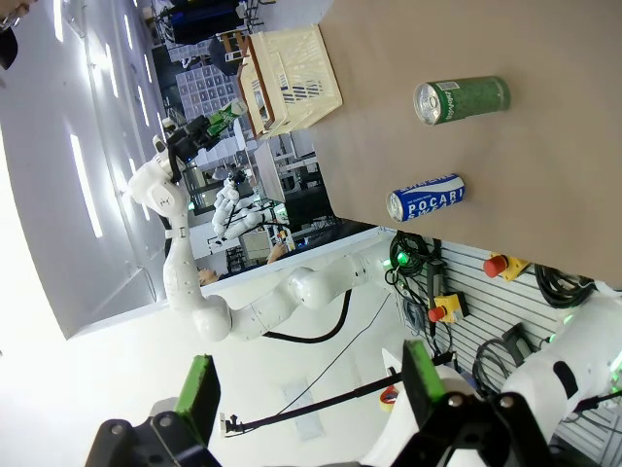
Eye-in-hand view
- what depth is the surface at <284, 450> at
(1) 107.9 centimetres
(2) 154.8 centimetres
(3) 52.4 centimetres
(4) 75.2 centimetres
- 2
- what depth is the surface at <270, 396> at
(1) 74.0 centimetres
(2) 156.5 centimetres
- 2
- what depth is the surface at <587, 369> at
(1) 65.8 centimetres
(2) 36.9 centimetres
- 2
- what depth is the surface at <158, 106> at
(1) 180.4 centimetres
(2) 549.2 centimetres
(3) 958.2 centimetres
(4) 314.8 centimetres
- 2
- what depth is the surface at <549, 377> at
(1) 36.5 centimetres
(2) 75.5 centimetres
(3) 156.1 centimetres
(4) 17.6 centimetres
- 1
